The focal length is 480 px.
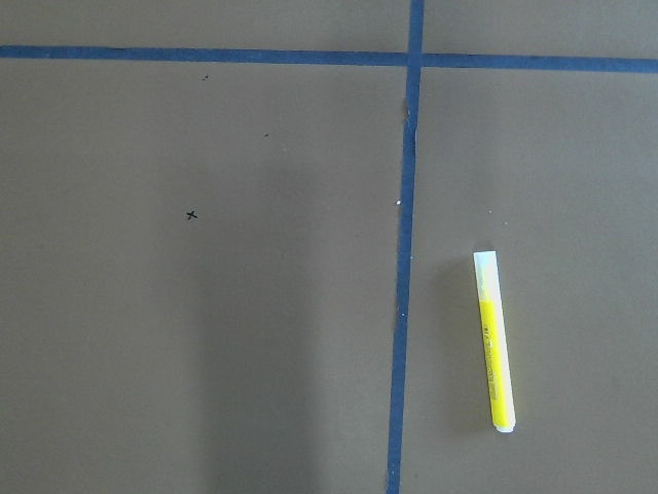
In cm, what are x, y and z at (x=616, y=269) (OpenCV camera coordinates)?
(21.1, 1.7, 35.0)

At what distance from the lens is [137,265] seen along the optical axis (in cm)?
37.3

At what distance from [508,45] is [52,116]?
0.35m

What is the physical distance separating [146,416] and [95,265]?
12.6 cm

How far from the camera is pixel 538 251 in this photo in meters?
0.35

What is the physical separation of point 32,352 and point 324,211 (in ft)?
0.85

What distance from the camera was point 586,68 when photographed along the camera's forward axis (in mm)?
349

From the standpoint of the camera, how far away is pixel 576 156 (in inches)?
13.79

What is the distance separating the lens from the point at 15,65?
0.38 meters

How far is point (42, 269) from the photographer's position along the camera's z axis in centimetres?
37.8

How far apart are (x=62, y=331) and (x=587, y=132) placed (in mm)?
431

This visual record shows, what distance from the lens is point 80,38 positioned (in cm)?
37.3

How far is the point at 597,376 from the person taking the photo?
1.155 feet

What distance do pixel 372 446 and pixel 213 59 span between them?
0.32 m

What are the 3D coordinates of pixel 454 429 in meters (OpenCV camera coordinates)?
(0.094, 0.139, 0.359)

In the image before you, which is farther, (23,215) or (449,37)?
(23,215)

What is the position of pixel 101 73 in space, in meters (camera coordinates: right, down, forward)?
(-0.180, -0.135, 0.373)

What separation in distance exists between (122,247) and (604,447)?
1.299 feet

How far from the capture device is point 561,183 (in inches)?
13.83
